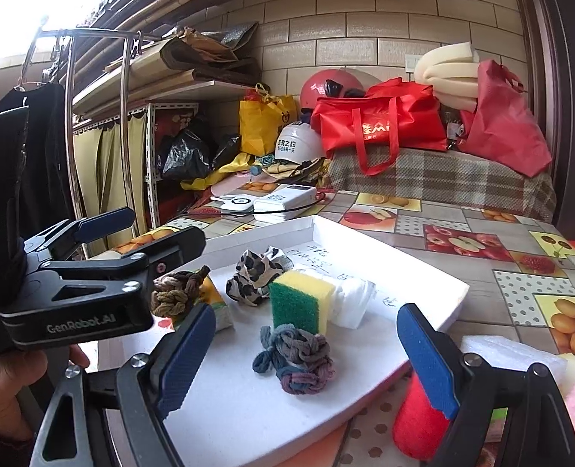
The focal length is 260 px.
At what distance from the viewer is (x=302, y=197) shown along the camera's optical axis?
0.53 m

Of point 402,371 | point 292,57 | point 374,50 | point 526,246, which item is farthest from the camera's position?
point 292,57

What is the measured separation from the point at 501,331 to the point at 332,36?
1219 millimetres

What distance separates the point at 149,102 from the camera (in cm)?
91.0

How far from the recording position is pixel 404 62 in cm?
84.2

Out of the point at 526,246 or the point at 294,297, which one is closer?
the point at 294,297

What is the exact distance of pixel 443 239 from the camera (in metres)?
0.40

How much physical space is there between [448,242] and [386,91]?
1.793 ft

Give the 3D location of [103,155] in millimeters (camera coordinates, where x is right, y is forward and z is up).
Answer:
(-1044, 1175, 433)

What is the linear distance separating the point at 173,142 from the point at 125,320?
44.86 inches

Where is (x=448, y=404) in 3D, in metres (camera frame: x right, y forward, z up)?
(0.049, 0.057, -0.053)

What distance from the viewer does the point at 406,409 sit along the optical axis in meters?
0.11

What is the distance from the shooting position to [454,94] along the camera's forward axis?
0.63 m

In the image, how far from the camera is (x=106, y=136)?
1116 millimetres

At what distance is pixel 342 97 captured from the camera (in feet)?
2.67

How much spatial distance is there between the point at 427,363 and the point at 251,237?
296mm

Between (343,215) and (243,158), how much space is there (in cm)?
62.3

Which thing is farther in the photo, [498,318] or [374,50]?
[374,50]

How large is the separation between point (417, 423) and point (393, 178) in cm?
72.3

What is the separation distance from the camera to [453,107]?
683 mm

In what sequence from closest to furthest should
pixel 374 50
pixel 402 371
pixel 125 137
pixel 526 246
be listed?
pixel 402 371
pixel 526 246
pixel 125 137
pixel 374 50

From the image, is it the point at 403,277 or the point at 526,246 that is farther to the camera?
the point at 526,246

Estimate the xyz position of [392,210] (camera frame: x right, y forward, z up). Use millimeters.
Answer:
(230, 550, 51)
